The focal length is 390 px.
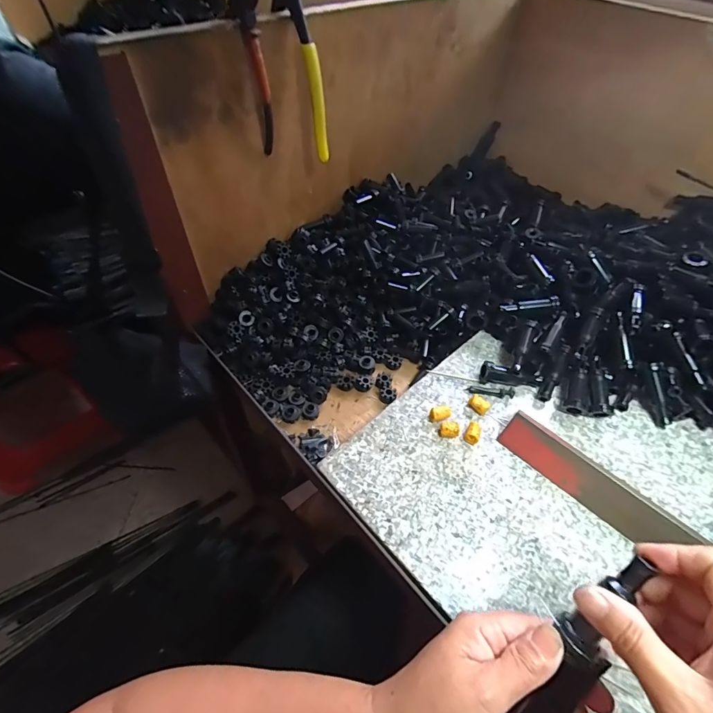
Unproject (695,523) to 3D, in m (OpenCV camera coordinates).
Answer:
(0.316, 0.156, 0.365)

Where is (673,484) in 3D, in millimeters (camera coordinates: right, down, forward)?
(313, 126, 387)

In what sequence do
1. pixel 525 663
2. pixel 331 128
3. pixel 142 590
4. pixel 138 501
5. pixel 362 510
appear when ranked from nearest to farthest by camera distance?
pixel 525 663 → pixel 362 510 → pixel 331 128 → pixel 142 590 → pixel 138 501

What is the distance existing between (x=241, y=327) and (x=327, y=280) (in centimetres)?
12.0

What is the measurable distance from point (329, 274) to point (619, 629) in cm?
41.3

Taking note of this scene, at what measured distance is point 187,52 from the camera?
31.6 centimetres

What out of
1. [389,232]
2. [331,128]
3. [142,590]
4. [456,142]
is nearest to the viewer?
[331,128]

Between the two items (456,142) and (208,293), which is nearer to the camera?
(208,293)

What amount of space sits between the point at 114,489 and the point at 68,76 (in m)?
1.236

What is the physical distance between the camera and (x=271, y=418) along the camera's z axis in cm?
42.8

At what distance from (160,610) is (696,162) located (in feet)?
4.529

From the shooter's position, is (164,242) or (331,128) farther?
(331,128)

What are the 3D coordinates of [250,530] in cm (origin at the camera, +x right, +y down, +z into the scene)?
(-28.7, 47.2, 105.6)

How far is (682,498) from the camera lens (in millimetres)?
379

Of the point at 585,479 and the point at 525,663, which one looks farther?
the point at 585,479

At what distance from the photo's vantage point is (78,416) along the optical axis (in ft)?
3.732

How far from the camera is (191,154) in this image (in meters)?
0.359

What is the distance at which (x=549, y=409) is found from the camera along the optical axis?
0.433m

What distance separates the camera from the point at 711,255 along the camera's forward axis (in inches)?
17.98

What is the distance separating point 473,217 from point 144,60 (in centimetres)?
41.1

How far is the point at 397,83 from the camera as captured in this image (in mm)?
499

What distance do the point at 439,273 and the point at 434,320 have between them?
2.47 inches

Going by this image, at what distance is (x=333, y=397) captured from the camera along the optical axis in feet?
1.485
